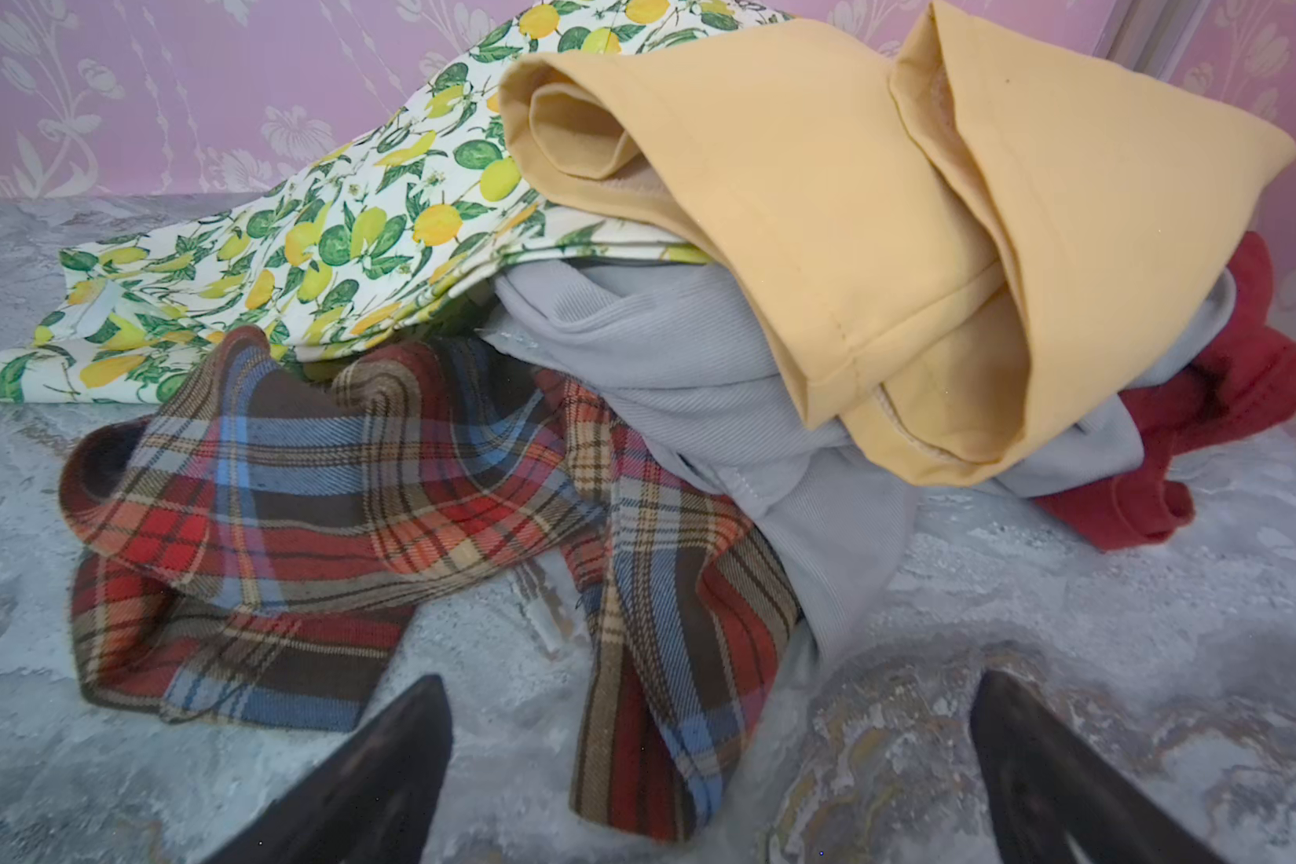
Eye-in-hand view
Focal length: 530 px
**Question:** What length does the lemon cloth @ (x=972, y=214) have?
A) 39 cm B) 9 cm C) 19 cm
**Answer:** C

**Question:** Quick one: the lemon cloth @ (x=972, y=214) or the red cloth @ (x=1254, y=378), which is farther out from the camera?
A) the red cloth B) the lemon cloth
**Answer:** A

